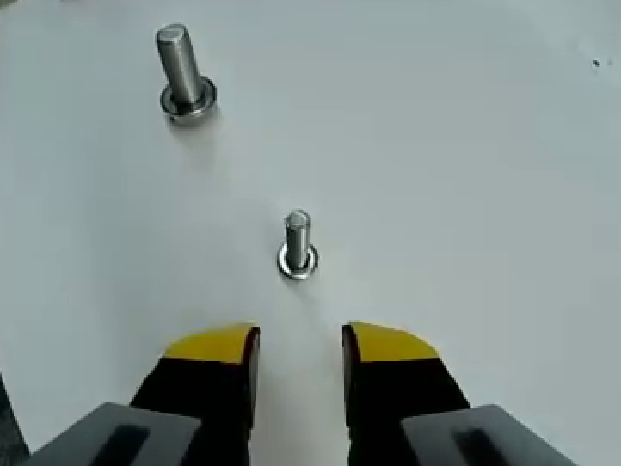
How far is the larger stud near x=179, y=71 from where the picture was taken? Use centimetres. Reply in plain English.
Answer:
The estimated depth of the larger stud near x=179, y=71 from the camera is 18.5 centimetres.
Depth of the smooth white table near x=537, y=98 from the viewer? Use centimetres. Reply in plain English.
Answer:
From where the picture was taken, the smooth white table near x=537, y=98 is about 24.9 centimetres away.
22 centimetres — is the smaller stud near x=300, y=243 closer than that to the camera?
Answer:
Yes.
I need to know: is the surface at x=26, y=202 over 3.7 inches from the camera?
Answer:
Yes.
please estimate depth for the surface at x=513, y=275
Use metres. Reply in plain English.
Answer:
From where the picture was taken, the surface at x=513, y=275 is about 0.193 metres away.
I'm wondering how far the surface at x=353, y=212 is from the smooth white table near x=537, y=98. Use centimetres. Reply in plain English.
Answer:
The straight-line distance between the smooth white table near x=537, y=98 and the surface at x=353, y=212 is 20.0 centimetres.
